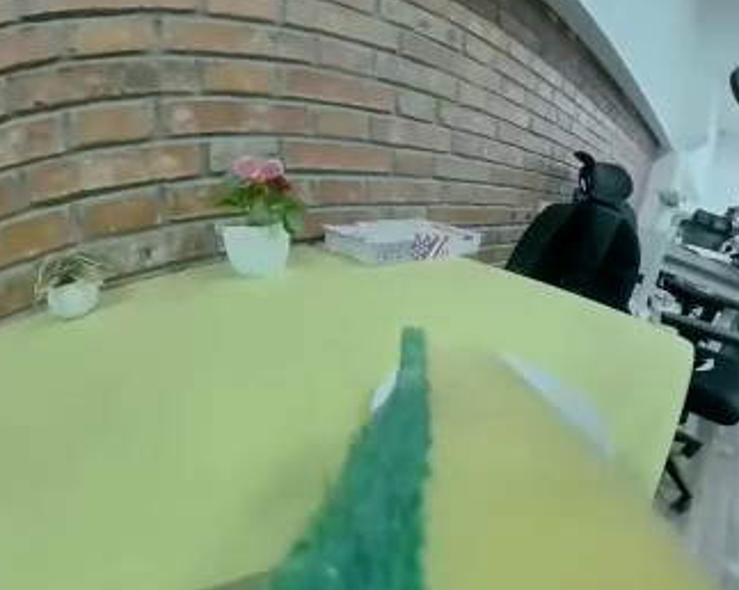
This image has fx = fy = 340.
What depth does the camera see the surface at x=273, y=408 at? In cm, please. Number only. 21.5
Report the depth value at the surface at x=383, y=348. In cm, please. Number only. 29.2
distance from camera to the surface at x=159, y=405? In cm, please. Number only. 21.5
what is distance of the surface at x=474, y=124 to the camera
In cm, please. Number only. 83.5
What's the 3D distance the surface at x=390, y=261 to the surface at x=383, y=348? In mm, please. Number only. 266
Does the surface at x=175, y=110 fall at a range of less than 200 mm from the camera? no
